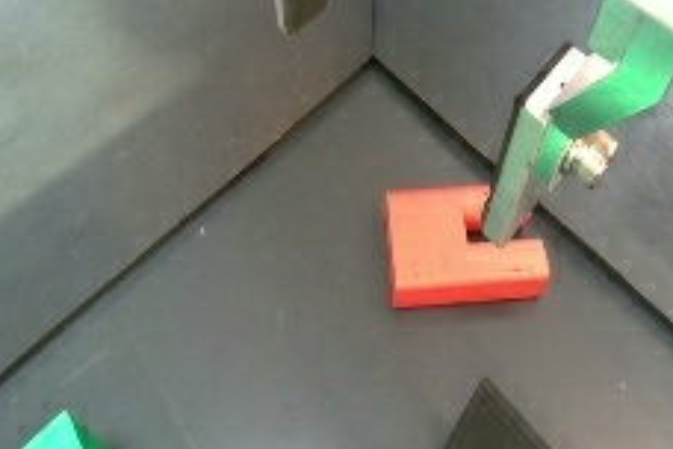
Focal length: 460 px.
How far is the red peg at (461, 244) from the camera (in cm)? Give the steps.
Physical size ≈ 9.9 cm
Endpoints: (387, 250), (537, 239)
Apparent size = √((537 - 387)² + (250 - 239)²) = 150 px
Distance from the camera = focal length × physical size / apparent size = 460 × 9.9 / 150 = 30.4 cm
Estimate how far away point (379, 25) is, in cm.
40.6
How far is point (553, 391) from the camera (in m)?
0.282
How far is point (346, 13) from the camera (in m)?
0.394
